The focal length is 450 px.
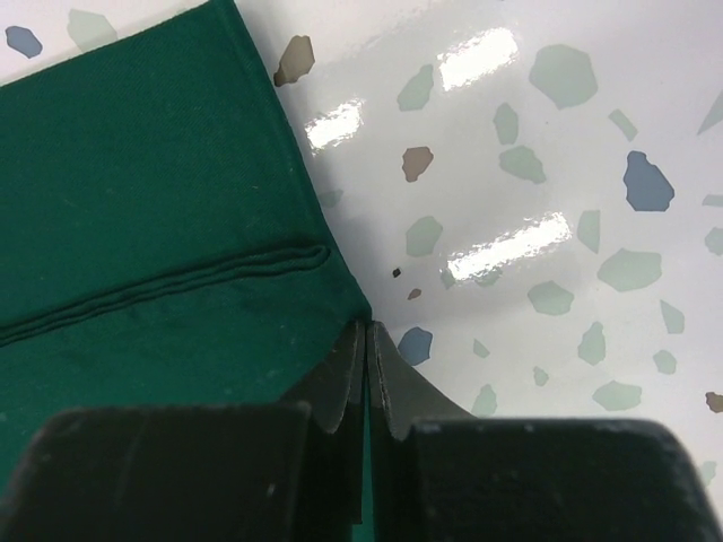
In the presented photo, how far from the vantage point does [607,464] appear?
31mm

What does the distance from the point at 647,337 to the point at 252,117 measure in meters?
0.15

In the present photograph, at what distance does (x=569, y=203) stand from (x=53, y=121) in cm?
15.8

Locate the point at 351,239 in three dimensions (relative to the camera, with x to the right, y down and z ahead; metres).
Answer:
(-0.006, -0.012, 0.144)

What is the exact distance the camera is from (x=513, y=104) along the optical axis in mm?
127

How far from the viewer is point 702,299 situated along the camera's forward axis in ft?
0.48

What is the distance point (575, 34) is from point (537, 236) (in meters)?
0.06

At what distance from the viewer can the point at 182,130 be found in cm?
13.0

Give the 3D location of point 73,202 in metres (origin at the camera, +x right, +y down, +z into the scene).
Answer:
(-0.094, -0.024, 0.139)

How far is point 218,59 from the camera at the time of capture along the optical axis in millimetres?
123

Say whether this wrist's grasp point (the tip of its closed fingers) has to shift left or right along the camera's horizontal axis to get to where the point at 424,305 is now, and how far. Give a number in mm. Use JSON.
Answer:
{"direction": "right", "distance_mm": 20}

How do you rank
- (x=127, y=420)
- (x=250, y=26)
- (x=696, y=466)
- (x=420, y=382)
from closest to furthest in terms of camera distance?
(x=127, y=420) → (x=420, y=382) → (x=250, y=26) → (x=696, y=466)

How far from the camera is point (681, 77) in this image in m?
0.12

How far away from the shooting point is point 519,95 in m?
0.13

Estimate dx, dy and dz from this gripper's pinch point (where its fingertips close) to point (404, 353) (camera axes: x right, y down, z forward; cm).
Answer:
(1.4, 0.9, 1.0)

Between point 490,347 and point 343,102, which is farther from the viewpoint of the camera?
point 490,347

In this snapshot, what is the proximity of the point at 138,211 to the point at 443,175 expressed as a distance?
0.10 m

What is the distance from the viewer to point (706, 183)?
13.3cm

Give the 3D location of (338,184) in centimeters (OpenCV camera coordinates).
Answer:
(-1.0, -2.9, 13.7)

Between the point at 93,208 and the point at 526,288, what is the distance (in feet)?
0.47

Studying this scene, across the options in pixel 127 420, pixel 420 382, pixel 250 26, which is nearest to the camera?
pixel 127 420

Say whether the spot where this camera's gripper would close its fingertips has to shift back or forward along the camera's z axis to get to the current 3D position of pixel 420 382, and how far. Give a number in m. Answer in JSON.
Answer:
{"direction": "back", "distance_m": 0.057}

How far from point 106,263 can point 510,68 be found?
0.458 ft

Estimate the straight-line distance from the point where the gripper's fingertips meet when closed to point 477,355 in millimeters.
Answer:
42

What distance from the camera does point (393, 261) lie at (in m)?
0.15

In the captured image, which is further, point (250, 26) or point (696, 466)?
point (696, 466)

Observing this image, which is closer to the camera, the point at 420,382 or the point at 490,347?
the point at 420,382
